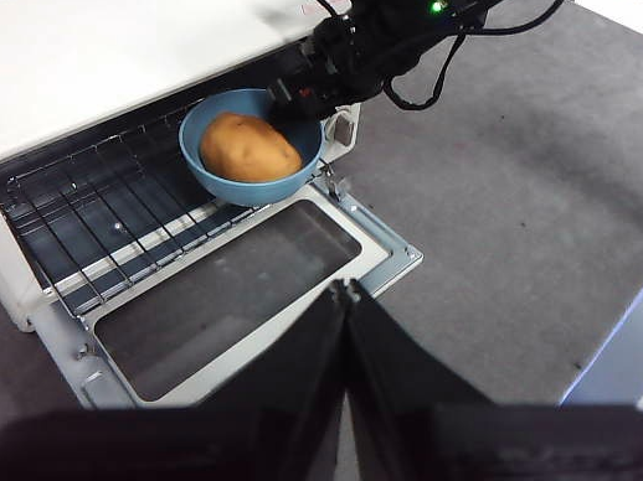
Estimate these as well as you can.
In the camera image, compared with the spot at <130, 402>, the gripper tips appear higher.
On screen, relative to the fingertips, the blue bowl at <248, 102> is higher.
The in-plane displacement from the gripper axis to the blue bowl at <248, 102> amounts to 0.088 m left and 0.039 m down.
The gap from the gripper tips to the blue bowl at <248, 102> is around 0.416 m.
